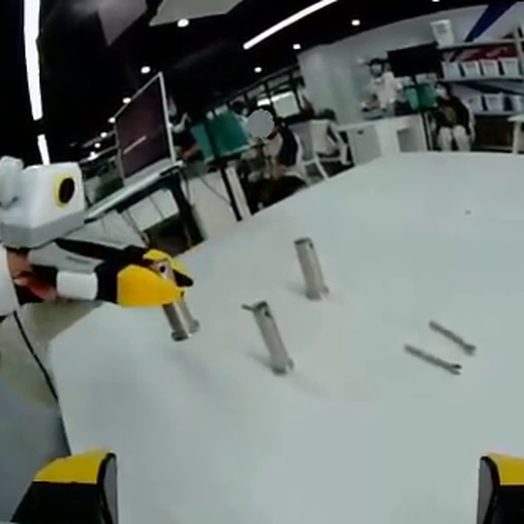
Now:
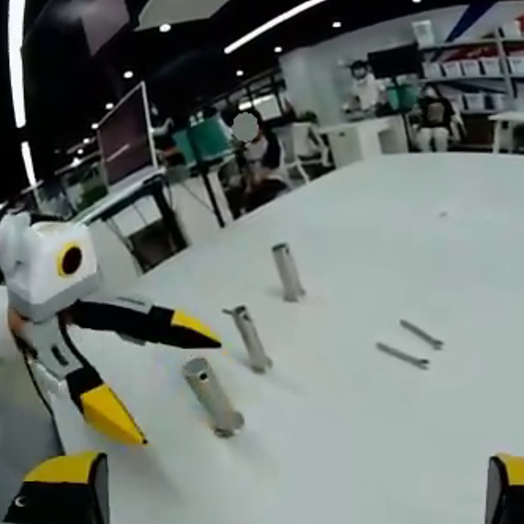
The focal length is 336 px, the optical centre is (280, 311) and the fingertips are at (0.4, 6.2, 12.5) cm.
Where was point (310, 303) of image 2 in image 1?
[333, 301]
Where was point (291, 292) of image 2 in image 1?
[313, 289]
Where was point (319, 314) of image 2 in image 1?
[343, 313]
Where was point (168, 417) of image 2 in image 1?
[181, 414]
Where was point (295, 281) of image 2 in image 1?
[319, 278]
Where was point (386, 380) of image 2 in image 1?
[414, 384]
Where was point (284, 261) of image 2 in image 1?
[308, 256]
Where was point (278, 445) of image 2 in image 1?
[295, 447]
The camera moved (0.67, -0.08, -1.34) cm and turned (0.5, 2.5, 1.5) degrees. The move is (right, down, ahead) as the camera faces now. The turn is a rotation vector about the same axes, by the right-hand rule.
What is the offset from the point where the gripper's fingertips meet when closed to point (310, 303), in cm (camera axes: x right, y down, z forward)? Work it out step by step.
Match in image 1: (333, 301)
Lens distortion: small
Without the rotation = (333, 301) rotated by (-0.5, -2.5, -1.5) degrees = (318, 303)
Shift in x = 318 - 310 = 8 px, too small to triangulate
Depth by eye ≈ 36.5 cm
Right of the camera = (x - centre x) · depth / focal length = (310 - 280) · 36.5 / 336 = 3.3 cm
Down from the camera = (y - centre y) · depth / focal length = (303 - 311) · 36.5 / 336 = -0.9 cm
Offset = (right, down, depth) - fingertips = (3.3, -0.9, 36.5) - (0.4, 6.2, 12.5) = (2.9, -7.1, 24.0) cm
Between the fingers? no
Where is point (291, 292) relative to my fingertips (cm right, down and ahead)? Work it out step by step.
Match in image 1: (313, 289)
Lens distortion: small
Without the rotation = (313, 289) rotated by (-0.5, -2.5, -1.5) degrees = (298, 291)
Shift in x = 298 - 291 = 7 px, too small to triangulate
Depth by eye ≈ 37.5 cm
Right of the camera = (x - centre x) · depth / focal length = (291 - 280) · 37.5 / 336 = 1.2 cm
Down from the camera = (y - centre y) · depth / focal length = (292 - 311) · 37.5 / 336 = -2.1 cm
Offset = (right, down, depth) - fingertips = (1.2, -2.1, 37.5) - (0.4, 6.2, 12.5) = (0.8, -8.3, 25.0) cm
Between the fingers? no
